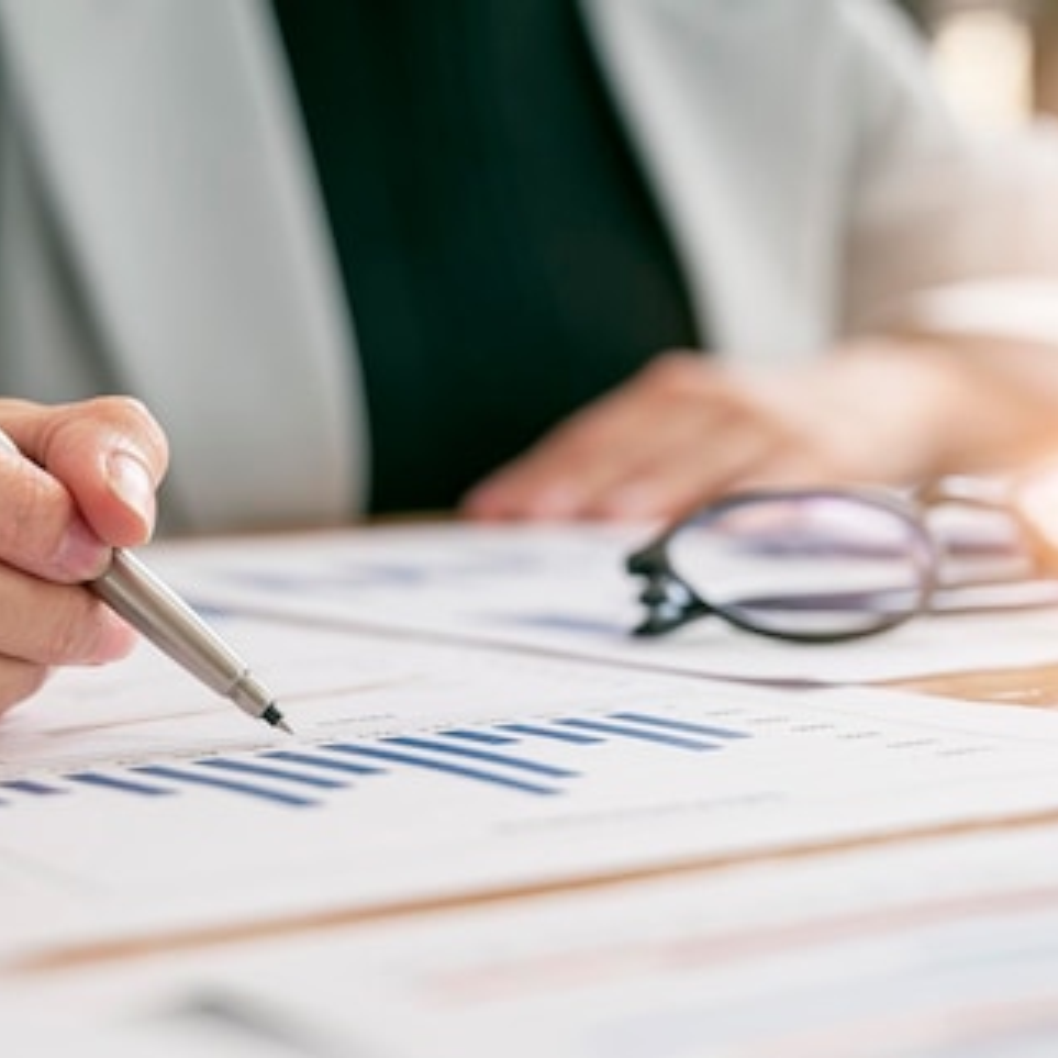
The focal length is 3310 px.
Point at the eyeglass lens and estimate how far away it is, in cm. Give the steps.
Location: (805, 565)
Opposite edges: (667, 555), (931, 571)
Span in the image = sqrt((931 - 667)**2 + (571 - 555)**2) = 264 px
Real span ~ 5.2 cm
Distance from the camera = focal length * real span / span in the image = 3310 * 5.2 / 264 = 65.2 cm
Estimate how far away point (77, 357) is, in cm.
85.9
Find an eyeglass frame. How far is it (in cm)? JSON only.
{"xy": [921, 545], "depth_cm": 57.5}
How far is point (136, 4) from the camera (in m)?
0.840
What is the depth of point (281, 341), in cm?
84.2
